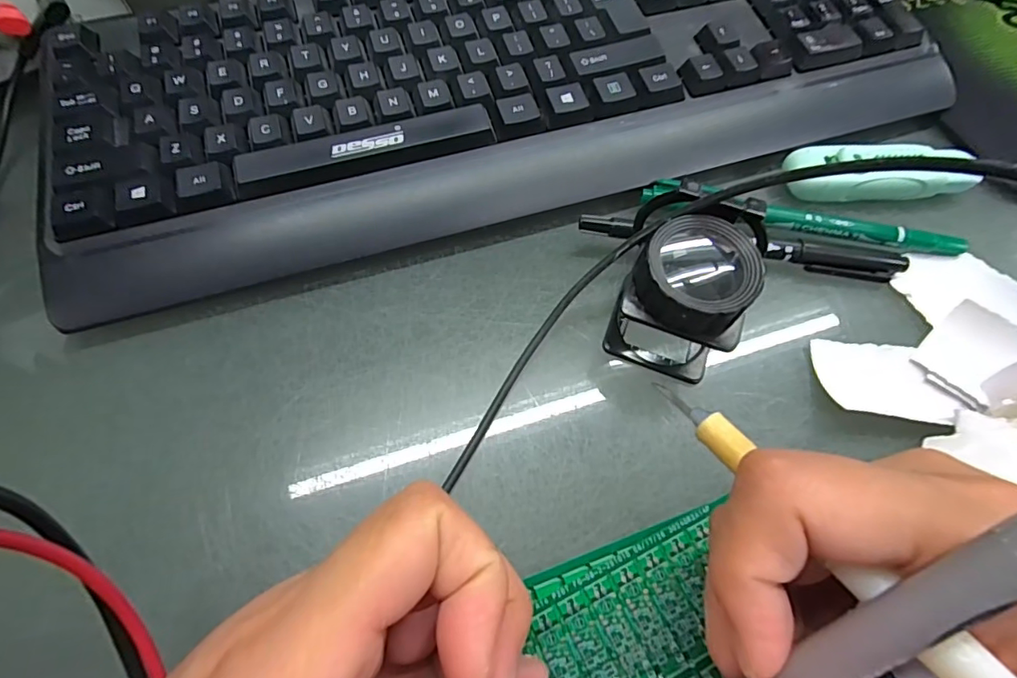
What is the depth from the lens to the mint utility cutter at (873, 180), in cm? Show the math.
Edge pixels: (787, 184), (981, 180)
Physical size across the view ~ 9.1 cm
Size in pixels = sqrt((981 - 787)**2 + (184 - 180)**2) = 194 px
Focal length ~ 500 px
Distance from the camera = focal length * physical size / size in pixels = 500 * 9.1 / 194 = 23.5 cm
